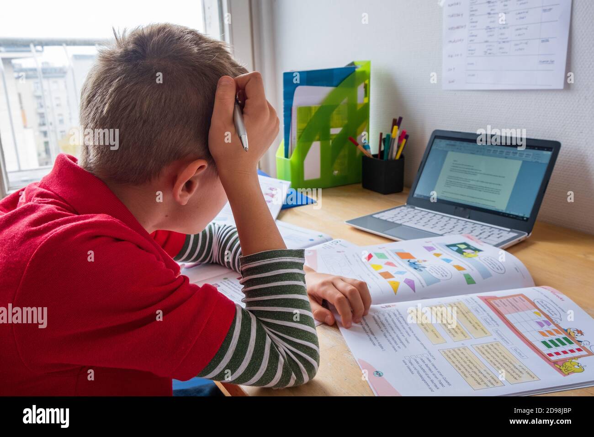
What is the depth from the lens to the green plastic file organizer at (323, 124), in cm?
143.3
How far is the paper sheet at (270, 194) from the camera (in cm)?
127.1
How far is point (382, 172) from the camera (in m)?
1.340
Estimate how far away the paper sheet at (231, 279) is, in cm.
90.0
